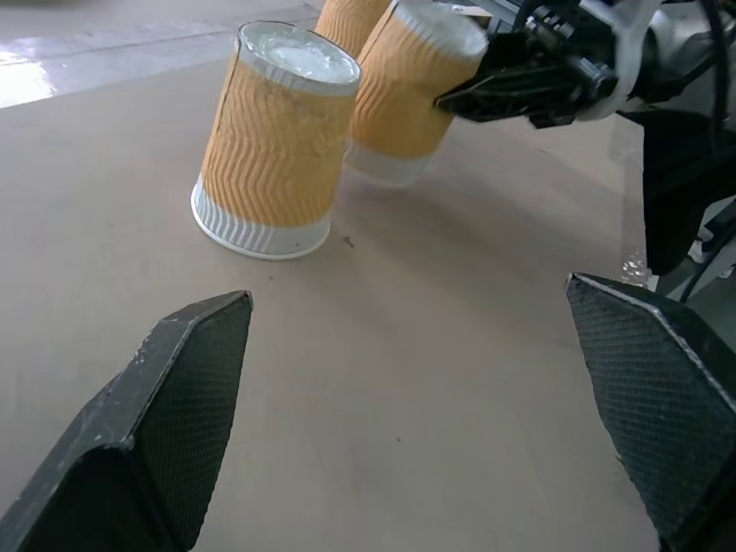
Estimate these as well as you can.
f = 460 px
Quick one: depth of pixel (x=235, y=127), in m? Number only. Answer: 0.178
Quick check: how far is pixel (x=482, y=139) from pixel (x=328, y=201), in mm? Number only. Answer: 240
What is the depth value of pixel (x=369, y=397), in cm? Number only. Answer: 17.6
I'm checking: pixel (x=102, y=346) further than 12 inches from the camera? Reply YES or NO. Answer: NO
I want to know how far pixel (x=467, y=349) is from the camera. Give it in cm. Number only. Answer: 21.4
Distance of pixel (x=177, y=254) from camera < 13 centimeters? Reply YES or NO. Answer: NO
